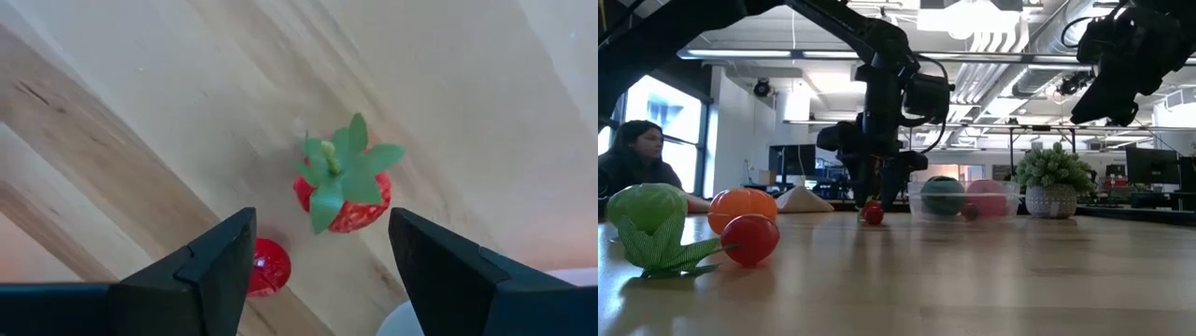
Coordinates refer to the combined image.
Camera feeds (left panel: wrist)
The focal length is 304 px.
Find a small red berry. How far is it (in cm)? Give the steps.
Pixel: (267, 265)
Edge pixels: (267, 296), (275, 242)
Size in the image = sqrt((275 - 267)^2 + (296 - 242)^2) = 55 px
True size ≈ 2.2 cm
Distance from the camera = focal length * true size / size in the image = 304 * 2.2 / 55 = 12.2 cm
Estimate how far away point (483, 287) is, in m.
0.061
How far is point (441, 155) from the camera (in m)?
0.114
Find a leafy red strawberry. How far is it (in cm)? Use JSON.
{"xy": [343, 186], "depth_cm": 9.1}
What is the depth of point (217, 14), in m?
0.104
